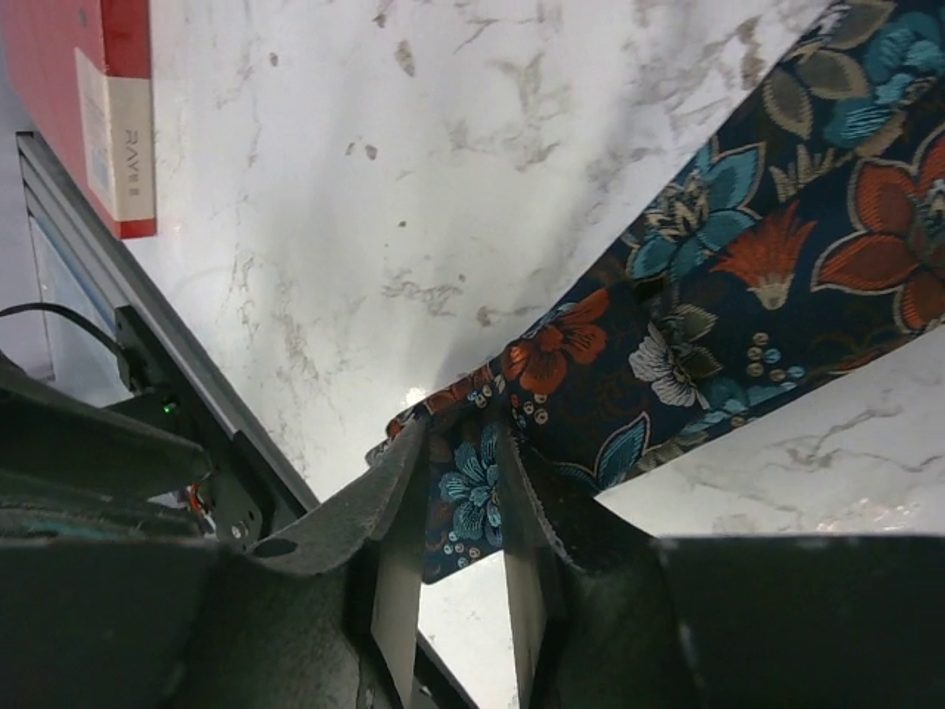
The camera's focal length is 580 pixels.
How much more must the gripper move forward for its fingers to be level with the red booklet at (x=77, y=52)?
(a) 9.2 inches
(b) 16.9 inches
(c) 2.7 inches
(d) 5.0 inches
(a)
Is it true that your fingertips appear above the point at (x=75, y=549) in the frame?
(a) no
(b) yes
(b)
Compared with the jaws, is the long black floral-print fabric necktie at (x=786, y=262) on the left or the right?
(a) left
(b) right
(b)
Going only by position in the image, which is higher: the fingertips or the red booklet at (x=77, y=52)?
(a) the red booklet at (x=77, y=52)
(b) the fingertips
(a)
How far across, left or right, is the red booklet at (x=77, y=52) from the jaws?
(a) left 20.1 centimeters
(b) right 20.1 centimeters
(a)
